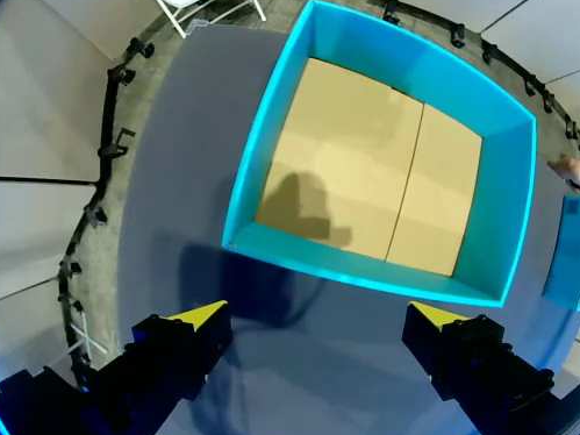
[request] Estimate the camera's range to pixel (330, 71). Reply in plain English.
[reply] The distance from the camera to pixel (330, 71) is 0.339 meters.
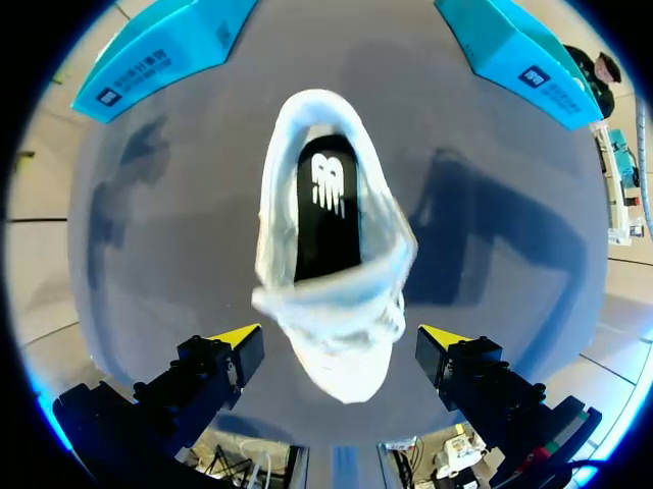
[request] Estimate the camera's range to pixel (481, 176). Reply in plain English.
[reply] The distance from the camera to pixel (481, 176) is 0.230 meters.
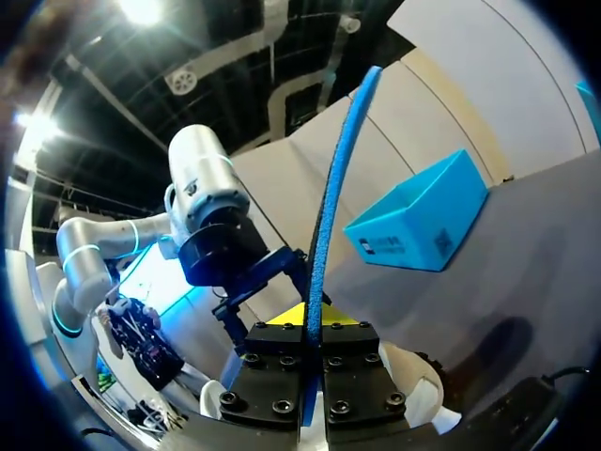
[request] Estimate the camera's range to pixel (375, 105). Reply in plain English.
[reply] The distance from the camera to pixel (375, 105) is 1.684 meters.
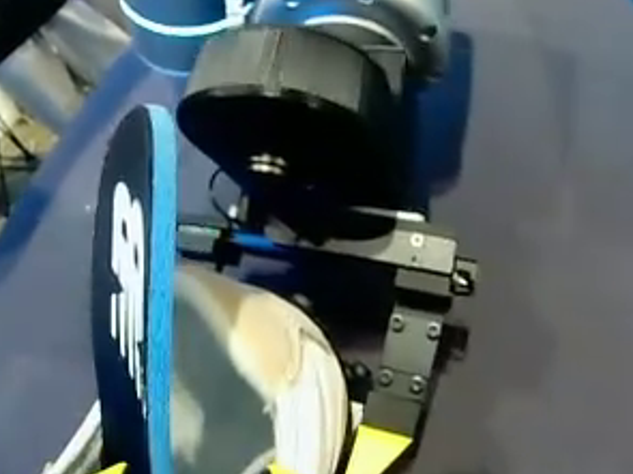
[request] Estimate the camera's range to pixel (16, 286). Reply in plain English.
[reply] The distance from the camera to pixel (16, 286) is 0.324 meters.
